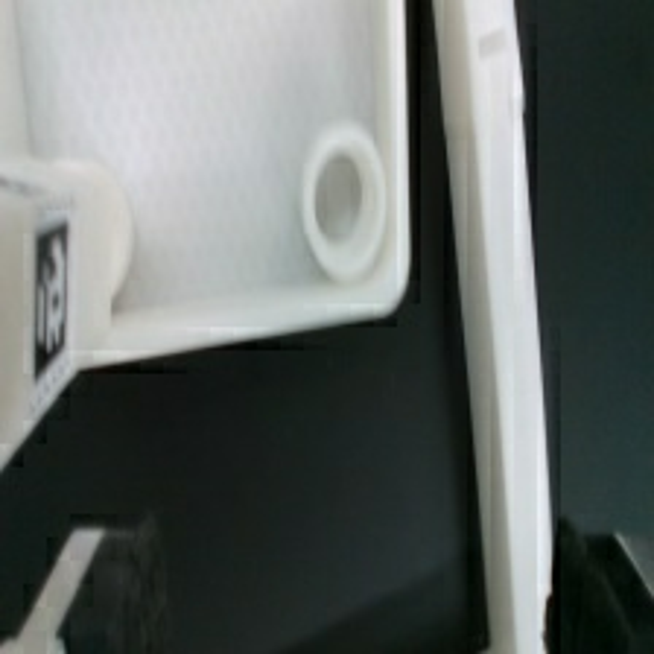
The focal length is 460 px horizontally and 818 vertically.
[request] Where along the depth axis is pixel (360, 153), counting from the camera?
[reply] 7.3 in
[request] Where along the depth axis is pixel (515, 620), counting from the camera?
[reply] 8.4 in
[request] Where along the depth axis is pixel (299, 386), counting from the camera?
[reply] 8.4 in
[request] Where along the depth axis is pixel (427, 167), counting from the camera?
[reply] 8.3 in
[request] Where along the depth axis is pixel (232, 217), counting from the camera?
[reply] 7.8 in
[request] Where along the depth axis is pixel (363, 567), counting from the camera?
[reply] 9.1 in
